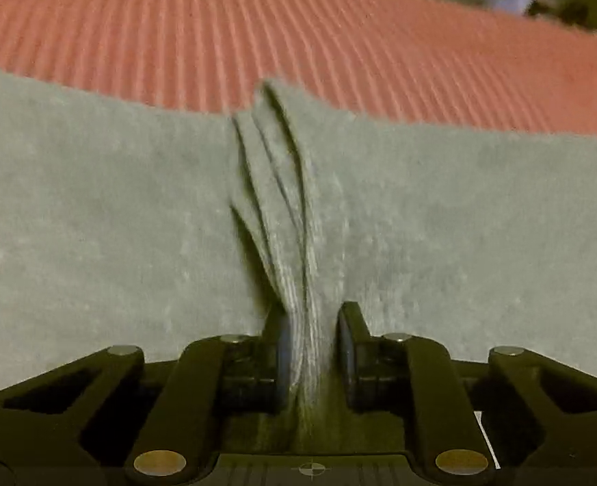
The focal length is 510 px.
Distance from the spot at x=468, y=37 to the spot at x=581, y=298, in cm? 32.2 centimeters.
Distance from the spot at x=52, y=60 to the spot at x=385, y=61, in cm? 23.8 centimeters.
Camera distance of the spot at x=348, y=14, in cm? 40.8 centimeters.
